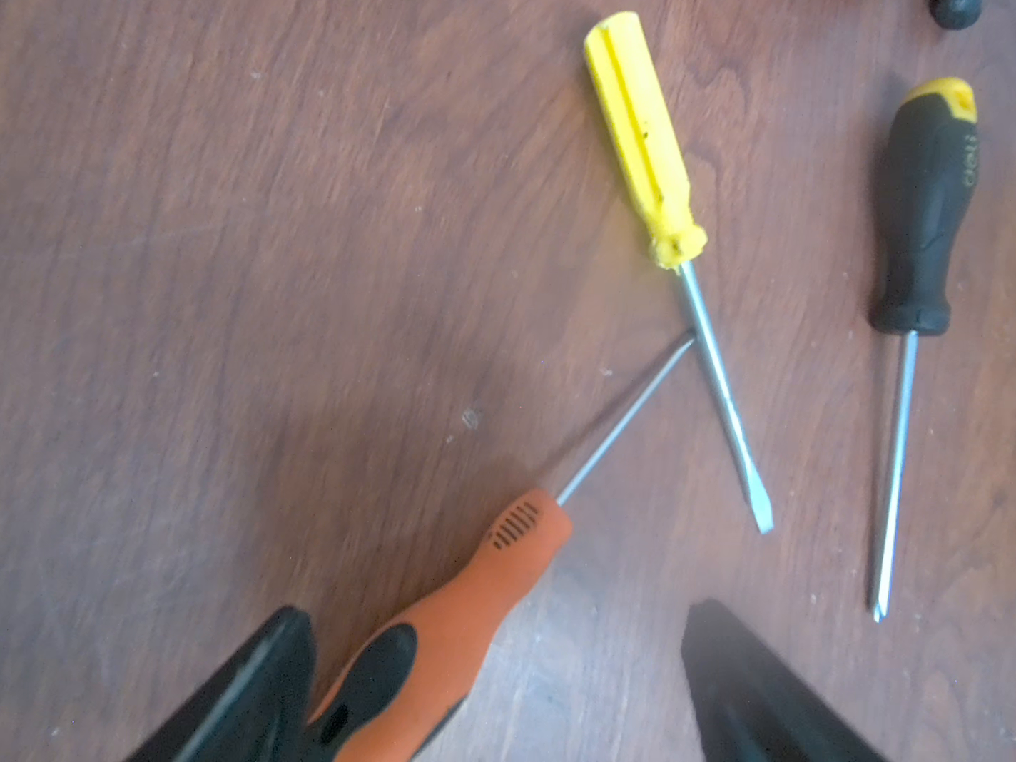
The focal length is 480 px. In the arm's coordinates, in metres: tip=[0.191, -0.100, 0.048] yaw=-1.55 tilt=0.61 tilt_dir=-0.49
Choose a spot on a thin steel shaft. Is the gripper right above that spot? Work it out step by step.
Thin steel shaft: pixel (626, 417)
Spot straight below the gripper: (466, 557)
Offset right in the picture ≈ 0.054 m
Offset up in the picture ≈ 0.031 m
Picture right, in the arm's axes = (cos(yaw), sin(yaw)) = (cos(-1.55), sin(-1.55)) = (0.021, -1.000)
Picture up, in the arm's axes = (-sin(yaw), cos(yaw)) = (1.000, 0.021)
Move = offset right * picture right + offset up * picture up = 0.054 * (0.021, -1.000) + 0.031 * (1.000, 0.021) = (0.032, -0.053) m
New position = tip + move = (0.191, -0.100) + (0.032, -0.053) = (0.223, -0.153) m
Length of the move = sqrt(0.032^2 + (-0.053)^2) = 0.062 m
Lined up (within 0.02 m)? 0.062 >= 0.02, so no
